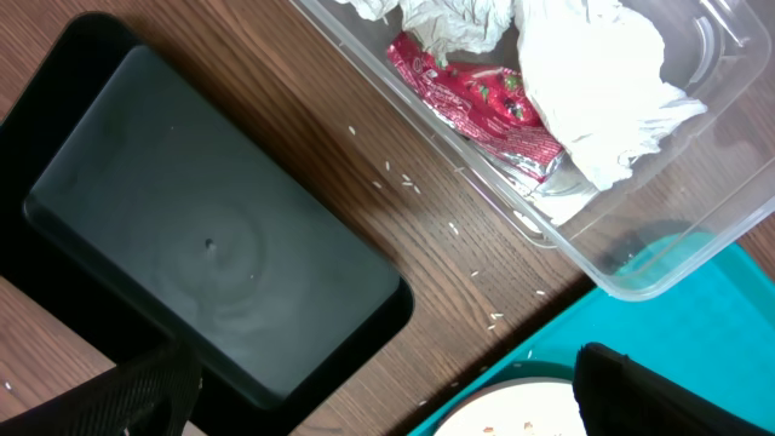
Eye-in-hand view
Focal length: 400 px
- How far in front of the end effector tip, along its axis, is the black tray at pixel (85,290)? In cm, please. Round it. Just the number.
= 17
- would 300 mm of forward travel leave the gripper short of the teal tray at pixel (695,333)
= No
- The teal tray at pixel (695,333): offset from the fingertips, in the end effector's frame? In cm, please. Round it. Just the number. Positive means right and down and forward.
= +23, +13, +15
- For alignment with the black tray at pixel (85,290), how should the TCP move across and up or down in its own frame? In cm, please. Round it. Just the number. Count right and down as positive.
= -23, +11
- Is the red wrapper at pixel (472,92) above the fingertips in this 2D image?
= Yes
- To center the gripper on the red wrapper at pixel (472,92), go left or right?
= right
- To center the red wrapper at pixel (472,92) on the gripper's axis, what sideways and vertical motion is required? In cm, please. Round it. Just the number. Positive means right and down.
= +5, -4
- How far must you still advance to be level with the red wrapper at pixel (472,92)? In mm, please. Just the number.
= 173
